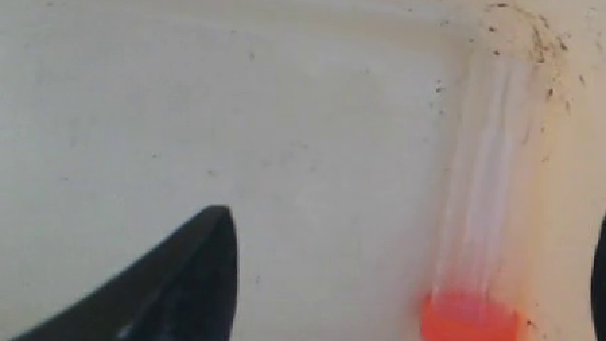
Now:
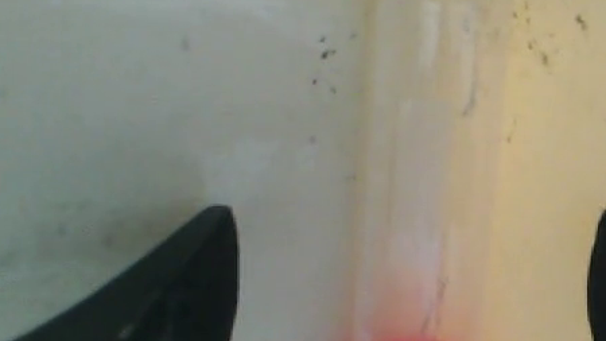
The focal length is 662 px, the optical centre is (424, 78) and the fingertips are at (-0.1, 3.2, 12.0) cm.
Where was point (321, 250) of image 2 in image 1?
[422, 208]
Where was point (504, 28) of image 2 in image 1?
[547, 87]
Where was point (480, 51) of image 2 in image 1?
[531, 101]
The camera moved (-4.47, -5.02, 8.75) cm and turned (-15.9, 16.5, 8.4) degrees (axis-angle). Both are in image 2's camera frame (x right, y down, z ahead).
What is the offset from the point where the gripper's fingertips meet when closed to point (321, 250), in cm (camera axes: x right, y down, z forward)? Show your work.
In image 1: (422, 208)
Lens distortion: small
With the camera's turn undone = (422, 208) rotated by (15.9, -16.5, -8.4) degrees = (233, 37)
Disparity in y = 37 - 250 = -213 px
Pixels from centre = 37 - 78 = -41 px
Depth = (focal length × move down - pixels from centre × move ahead) / disparity = (662 × (-5.02) - (-41) × 8.75) / (-213) = (-3323.24 - (-358.75)) / (-213) = -2964.49 / (-213) = 13.9 cm
Right of the camera = (x - centre x) × depth / focal length = (321 - 424) × 13.9 / 662 = -2.2 cm
Down from the camera = (y - centre y) × depth / focal length = (250 - 78) × 13.9 / 662 = 3.6 cm
From the fingertips = (right, down, depth) - fingertips = (-2.2, 3.6, 13.9) - (-0.1, 3.2, 12.0) = (-2.1, 0.4, 1.9) cm
Between the fingers? no
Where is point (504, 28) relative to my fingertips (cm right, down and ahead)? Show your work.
In image 1: (547, 87)
Lens distortion: small
With the camera's turn undone = (547, 87) rotated by (15.9, -16.5, -8.4) degrees = (341, -105)
Disparity in x = 341 - 504 = -163 px
Pixels from centre = 341 - 424 = -83 px
Depth = (focal length × move right - pixels from centre × move ahead) / disparity = (662 × (-4.47) - (-83) × 8.75) / (-163) = (-2959.14 - (-726.25)) / (-163) = -2232.89 / (-163) = 13.7 cm
Right of the camera = (x - centre x) × depth / focal length = (504 - 424) × 13.7 / 662 = 1.7 cm
Down from the camera = (y - centre y) × depth / focal length = (28 - 78) × 13.7 / 662 = -1.0 cm
From the fingertips = (right, down, depth) - fingertips = (1.7, -1.0, 13.7) - (-0.1, 3.2, 12.0) = (1.8, -4.2, 1.7) cm
Between the fingers? no
